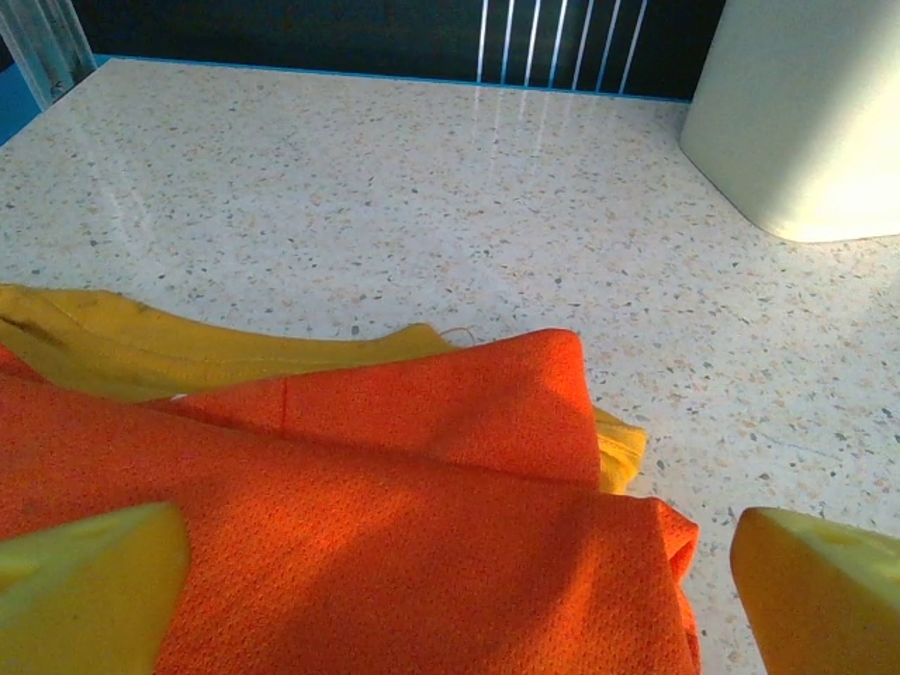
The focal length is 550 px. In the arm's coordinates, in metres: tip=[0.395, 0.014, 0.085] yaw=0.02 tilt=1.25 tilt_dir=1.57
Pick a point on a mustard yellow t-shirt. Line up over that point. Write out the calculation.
Mustard yellow t-shirt: pixel (141, 350)
Going straight down, the gripper lands at: (437, 657)
Error right in the picture: about -0.113 m
Error up in the picture: about 0.094 m
Picture right, in the arm's axes = (cos(yaw), sin(yaw)) = (cos(0.02), sin(0.02)) = (1.000, 0.020)
Picture up, in the arm's axes = (-sin(yaw), cos(yaw)) = (-0.020, 1.000)
Move = error right * picture right + error up * picture up = -0.113 * (1.000, 0.020) + 0.094 * (-0.020, 1.000) = (-0.115, 0.092) m
Target = tip + move = (0.395, 0.014) + (-0.115, 0.092) = (0.280, 0.106) m
Distance to move = sqrt((-0.115)^2 + 0.092^2) = 0.147 m
Lined up to begin with (within 0.02 m)? 0.147 >= 0.02, so no
